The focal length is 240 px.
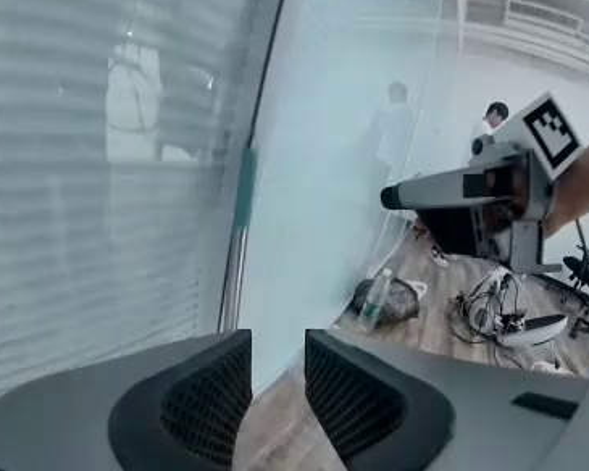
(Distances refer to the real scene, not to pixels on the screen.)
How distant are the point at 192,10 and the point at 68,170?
18.3 cm

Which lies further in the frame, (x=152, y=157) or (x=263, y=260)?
(x=263, y=260)

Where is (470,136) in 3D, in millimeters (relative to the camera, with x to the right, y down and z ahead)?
(2298, -1228, 2643)

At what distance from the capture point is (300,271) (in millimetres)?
610

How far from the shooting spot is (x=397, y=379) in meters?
0.070

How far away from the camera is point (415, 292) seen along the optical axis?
3.697ft

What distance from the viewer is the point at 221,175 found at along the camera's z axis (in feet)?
0.934

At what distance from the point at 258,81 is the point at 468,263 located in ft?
9.120

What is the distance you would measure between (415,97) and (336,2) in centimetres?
85.1

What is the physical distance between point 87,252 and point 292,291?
1.593ft

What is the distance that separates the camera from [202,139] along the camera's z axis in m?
0.240

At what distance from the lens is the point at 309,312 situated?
0.803m

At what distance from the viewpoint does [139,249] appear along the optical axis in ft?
0.763

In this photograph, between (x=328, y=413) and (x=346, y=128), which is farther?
(x=346, y=128)

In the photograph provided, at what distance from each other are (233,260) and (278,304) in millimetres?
261

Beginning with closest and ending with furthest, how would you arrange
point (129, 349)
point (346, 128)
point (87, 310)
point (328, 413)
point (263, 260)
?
point (328, 413) → point (87, 310) → point (129, 349) → point (263, 260) → point (346, 128)

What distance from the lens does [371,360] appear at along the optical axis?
0.082 meters

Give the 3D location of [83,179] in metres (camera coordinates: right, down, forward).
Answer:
(-0.177, -0.044, 0.159)

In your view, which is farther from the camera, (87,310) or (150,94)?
(87,310)

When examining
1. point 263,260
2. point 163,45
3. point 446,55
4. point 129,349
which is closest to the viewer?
point 163,45

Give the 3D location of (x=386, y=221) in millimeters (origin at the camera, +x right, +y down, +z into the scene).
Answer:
(526, -73, 1355)

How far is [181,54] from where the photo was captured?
0.176 meters

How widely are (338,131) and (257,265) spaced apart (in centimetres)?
31.8
